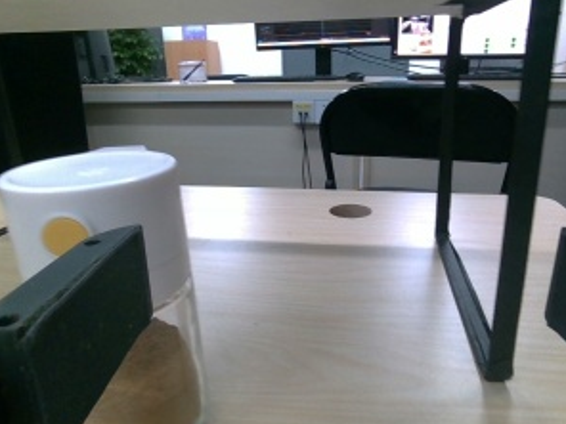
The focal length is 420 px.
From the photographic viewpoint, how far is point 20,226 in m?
0.137

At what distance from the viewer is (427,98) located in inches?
32.39

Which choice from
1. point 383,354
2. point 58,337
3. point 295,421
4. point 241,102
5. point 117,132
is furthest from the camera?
point 117,132

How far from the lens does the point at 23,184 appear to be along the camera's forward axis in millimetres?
137

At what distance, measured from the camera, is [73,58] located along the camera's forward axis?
4.470ft

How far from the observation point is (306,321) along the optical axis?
0.281 metres

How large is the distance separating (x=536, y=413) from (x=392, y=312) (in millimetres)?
106

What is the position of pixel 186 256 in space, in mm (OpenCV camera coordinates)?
(-39, 18, 170)

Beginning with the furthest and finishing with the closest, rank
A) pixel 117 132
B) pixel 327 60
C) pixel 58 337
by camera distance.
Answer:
1. pixel 327 60
2. pixel 117 132
3. pixel 58 337

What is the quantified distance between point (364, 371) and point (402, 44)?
66.34 inches

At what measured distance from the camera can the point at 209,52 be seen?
14.276 feet

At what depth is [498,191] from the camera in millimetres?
1438

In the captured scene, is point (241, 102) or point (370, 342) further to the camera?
point (241, 102)

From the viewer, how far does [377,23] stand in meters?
1.728

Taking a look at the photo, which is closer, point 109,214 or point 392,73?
point 109,214

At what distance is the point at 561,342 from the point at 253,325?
7.62 inches

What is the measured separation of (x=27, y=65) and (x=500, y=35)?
5.537 feet

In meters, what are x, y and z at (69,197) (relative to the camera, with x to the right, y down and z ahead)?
(-0.065, -0.004, 0.131)

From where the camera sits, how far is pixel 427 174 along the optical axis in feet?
4.864

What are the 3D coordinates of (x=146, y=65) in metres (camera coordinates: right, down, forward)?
(-1.384, -1.491, 4.303)

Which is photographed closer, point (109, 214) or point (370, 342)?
point (109, 214)

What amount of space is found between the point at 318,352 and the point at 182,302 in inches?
4.48

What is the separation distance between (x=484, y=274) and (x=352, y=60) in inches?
77.30
